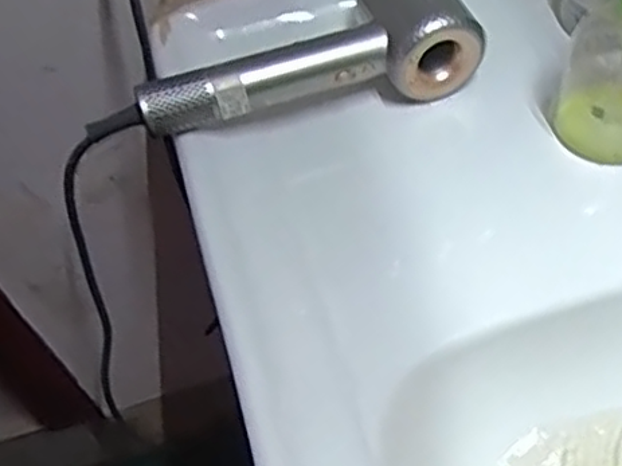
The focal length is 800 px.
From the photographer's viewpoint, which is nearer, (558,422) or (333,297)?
(558,422)

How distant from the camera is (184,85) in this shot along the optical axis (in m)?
0.57

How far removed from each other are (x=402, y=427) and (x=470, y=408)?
50mm

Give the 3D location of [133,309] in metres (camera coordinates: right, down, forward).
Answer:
(-0.228, 0.100, 1.062)

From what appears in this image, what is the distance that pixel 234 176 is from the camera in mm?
584

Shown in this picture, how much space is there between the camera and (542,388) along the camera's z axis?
529 millimetres

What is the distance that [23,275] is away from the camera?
892 millimetres

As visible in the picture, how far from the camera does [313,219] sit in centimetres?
61.0

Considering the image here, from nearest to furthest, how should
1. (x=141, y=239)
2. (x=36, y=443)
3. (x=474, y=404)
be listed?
(x=474, y=404)
(x=141, y=239)
(x=36, y=443)

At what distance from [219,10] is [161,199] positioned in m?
0.29

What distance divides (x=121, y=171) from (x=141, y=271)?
208 millimetres

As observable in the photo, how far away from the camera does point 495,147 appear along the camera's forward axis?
63.4 cm

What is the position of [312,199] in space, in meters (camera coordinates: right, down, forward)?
(0.002, -0.025, 0.611)

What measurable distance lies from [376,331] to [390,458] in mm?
119

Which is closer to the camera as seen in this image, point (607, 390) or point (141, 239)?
point (607, 390)

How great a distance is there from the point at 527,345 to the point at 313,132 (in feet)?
0.74

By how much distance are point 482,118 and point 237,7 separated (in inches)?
8.69

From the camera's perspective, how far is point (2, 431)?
4.041 feet

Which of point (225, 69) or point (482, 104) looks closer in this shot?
point (225, 69)

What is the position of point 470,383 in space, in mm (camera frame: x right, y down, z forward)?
(106, 99, 515)

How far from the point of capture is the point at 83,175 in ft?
2.66

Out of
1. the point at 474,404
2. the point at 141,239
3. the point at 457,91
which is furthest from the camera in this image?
the point at 141,239

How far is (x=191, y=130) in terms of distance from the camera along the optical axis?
0.58 m
